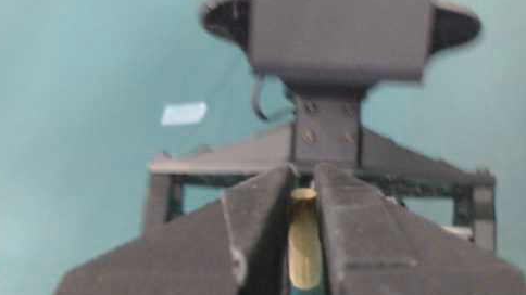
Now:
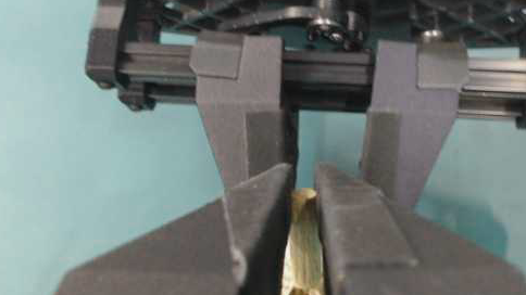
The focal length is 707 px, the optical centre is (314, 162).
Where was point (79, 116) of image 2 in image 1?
[104, 230]
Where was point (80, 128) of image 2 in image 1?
[106, 242]
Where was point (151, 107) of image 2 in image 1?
hidden
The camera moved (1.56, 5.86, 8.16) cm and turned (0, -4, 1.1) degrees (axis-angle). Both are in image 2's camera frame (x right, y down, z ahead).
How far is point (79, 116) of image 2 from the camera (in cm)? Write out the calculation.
Same point in image 1: (104, 230)
Lens distortion: small
With the camera's turn undone = (104, 230) rotated by (0, 4, -1.1) degrees = (158, 232)
Shift in y = 232 - 116 = 116 px
Pixels from centre = 232 - 162 = 70 px
Depth = (focal length * move down - pixels from centre * move ahead) / shift = (707 * 5.86 - 70 * 8.16) / 116 = (4143.02 - 571.2) / 116 = 3571.82 / 116 = 30.8 cm
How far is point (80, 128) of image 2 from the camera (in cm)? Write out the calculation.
Same point in image 1: (106, 242)
Lens distortion: small
With the camera's turn undone = (106, 242) rotated by (0, 4, -1.1) degrees = (160, 244)
Shift in y = 244 - 128 = 116 px
Pixels from centre = 244 - 162 = 82 px
Depth = (focal length * move down - pixels from centre * move ahead) / shift = (707 * 5.86 - 82 * 8.16) / 116 = (4143.02 - 669.12) / 116 = 3473.9 / 116 = 29.9 cm
